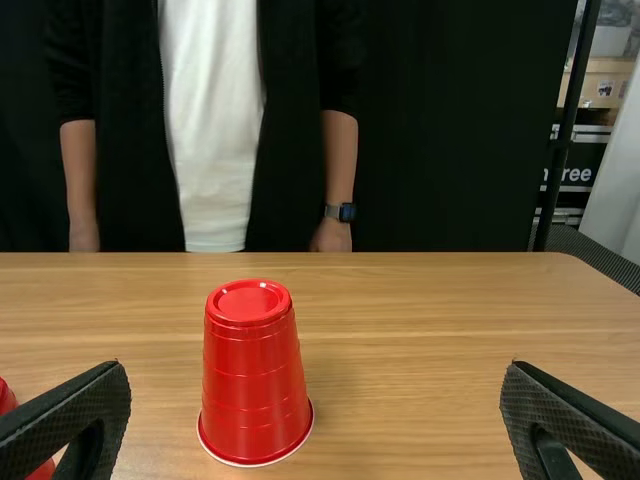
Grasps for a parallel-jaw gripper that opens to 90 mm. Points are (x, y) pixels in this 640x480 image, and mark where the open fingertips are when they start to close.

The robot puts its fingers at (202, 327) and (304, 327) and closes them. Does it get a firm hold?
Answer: Yes

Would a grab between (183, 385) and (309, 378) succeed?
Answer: No

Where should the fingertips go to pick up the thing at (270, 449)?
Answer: [[189, 349], [310, 336]]

